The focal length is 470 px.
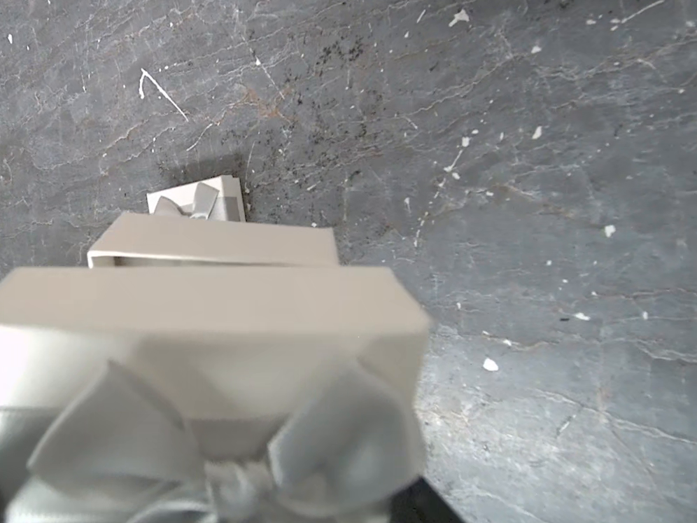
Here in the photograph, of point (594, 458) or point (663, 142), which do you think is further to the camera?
point (594, 458)

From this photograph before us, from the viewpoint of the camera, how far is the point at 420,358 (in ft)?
0.283

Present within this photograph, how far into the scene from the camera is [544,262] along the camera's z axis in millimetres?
328

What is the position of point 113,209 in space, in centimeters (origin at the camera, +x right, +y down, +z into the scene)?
(-22.4, -4.4, 40.9)

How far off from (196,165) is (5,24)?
301 millimetres

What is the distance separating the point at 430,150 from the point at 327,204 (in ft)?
0.251

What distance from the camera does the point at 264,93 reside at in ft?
1.164

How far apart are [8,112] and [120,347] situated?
52.6cm

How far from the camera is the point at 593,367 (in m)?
0.331

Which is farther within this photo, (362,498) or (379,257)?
(379,257)

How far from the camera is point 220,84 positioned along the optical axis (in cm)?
36.4

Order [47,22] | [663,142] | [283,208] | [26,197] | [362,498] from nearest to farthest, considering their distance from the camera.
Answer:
1. [362,498]
2. [663,142]
3. [283,208]
4. [47,22]
5. [26,197]

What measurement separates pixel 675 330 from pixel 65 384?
32.5cm

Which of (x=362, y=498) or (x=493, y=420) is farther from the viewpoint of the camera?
(x=493, y=420)

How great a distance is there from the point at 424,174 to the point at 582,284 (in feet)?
0.338

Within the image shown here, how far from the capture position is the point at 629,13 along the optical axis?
0.300 meters

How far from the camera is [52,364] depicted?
2.63 inches

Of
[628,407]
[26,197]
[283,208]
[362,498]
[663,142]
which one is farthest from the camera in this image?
[26,197]

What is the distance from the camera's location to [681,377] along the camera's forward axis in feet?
1.054

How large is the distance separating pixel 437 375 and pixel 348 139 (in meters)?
0.160

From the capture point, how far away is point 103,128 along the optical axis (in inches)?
15.76

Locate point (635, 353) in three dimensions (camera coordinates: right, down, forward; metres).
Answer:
(0.146, 0.044, 0.325)

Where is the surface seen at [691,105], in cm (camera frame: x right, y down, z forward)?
(16.7, -7.8, 30.1)
